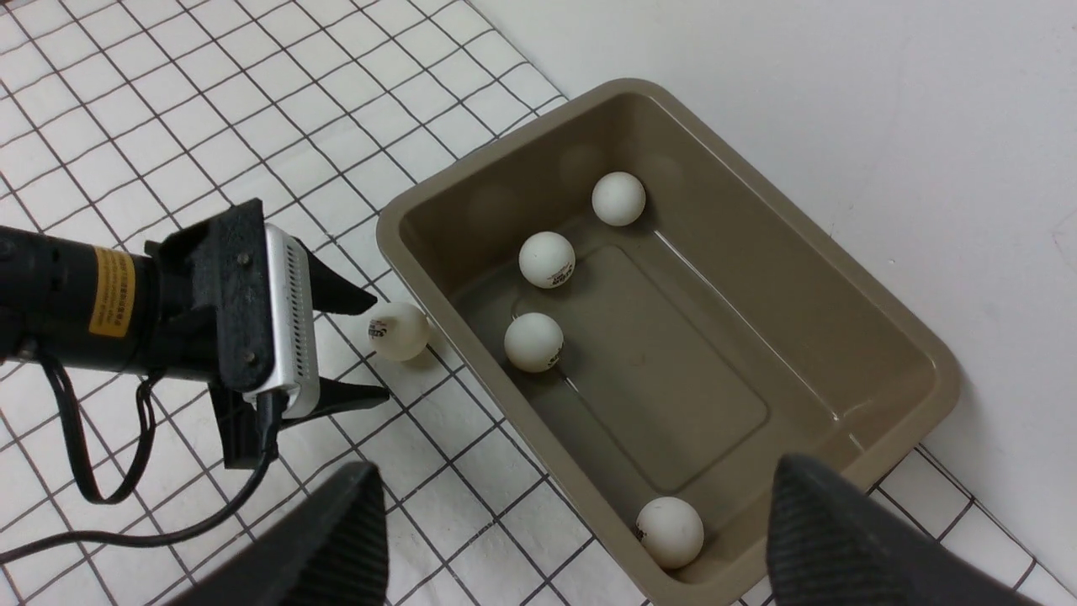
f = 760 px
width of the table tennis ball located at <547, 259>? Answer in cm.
4.1 centimetres
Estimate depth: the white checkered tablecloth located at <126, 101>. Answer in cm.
63.7 centimetres
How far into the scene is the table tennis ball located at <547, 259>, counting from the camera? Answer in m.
0.533 metres
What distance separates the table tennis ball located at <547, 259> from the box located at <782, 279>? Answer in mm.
160 millimetres
